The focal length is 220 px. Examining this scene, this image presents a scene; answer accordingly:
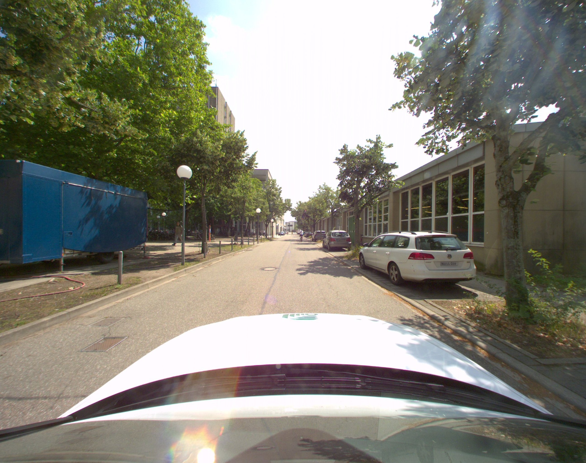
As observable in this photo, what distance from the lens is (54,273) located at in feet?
20.7

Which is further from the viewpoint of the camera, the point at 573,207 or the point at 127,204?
the point at 127,204

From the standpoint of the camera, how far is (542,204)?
703 cm

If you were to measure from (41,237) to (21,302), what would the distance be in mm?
2875

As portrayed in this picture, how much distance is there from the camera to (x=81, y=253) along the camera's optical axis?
7150 millimetres

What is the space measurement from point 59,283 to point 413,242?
29.0 feet

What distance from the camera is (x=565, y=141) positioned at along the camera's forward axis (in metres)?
4.23

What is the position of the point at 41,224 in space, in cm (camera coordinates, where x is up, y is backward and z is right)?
(14, -592, -689)

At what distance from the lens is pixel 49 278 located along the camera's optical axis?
18.8ft

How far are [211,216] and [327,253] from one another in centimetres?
3956

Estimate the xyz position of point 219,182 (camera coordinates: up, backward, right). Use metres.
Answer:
(2.97, -13.93, -4.95)

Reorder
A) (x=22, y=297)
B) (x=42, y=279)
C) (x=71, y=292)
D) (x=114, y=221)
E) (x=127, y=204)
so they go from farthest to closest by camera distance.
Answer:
1. (x=127, y=204)
2. (x=114, y=221)
3. (x=42, y=279)
4. (x=71, y=292)
5. (x=22, y=297)

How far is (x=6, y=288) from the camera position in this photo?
191 inches

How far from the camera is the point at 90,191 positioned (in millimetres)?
7339

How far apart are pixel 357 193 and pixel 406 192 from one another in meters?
4.38

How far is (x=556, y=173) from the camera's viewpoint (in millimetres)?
7003

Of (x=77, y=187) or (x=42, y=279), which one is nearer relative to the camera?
(x=42, y=279)

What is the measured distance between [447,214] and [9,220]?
48.9 feet

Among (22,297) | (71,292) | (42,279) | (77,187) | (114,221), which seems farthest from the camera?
(114,221)

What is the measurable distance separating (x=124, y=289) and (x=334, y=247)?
13.9 meters

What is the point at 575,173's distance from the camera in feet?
23.1

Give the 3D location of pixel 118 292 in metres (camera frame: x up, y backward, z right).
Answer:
(-1.38, -4.94, -4.03)
